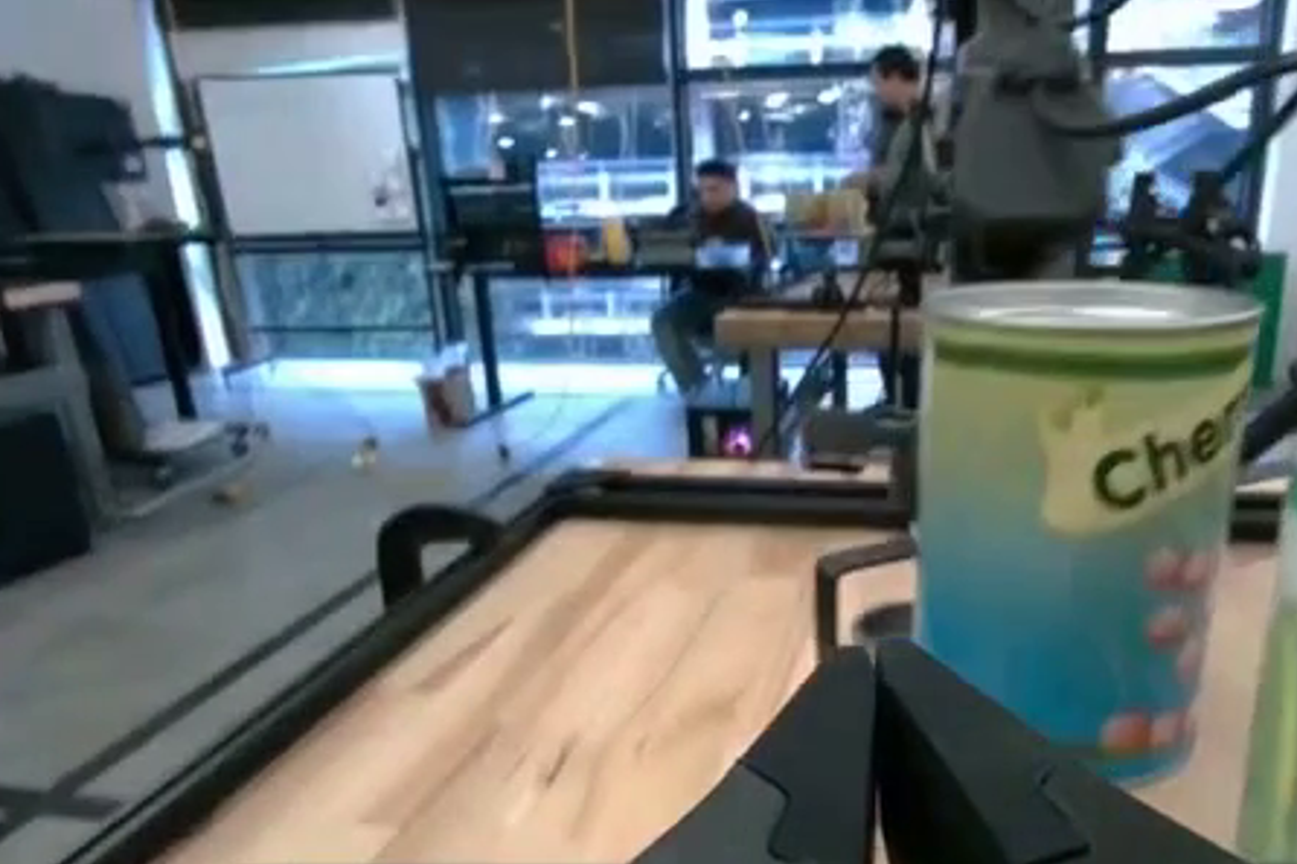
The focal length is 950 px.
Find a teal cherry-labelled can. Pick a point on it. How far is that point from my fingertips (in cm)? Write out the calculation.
Where the fingertips would meet: pixel (867, 684), depth ≈ 11.0 cm
Teal cherry-labelled can: pixel (1083, 373), depth ≈ 17.1 cm
Ahead = object depth − fingertip depth = 17.1 − 11.0 = 6.1 cm
Right of the fingertips ≈ 4.5 cm
Down from the fingertips ≈ -4.5 cm
Straight-line distance = √(ahead² + right² + down²) = √(6.1² + 4.5² + (-4.5)²) = 8.8 cm
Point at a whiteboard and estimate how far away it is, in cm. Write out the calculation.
Pixel: (300, 129)
Edge pixels: (304, 78), (311, 232)
Size in the image = √((311 − 304)² + (232 − 78)²) = 154 px
Physical size ≈ 76.9 cm
Distance from the camera = focal length × physical size / size in the image = 950 × 76.9 / 154 = 474.4 cm
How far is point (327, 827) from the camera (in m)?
0.431
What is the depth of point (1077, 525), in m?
0.181
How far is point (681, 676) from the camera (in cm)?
55.9
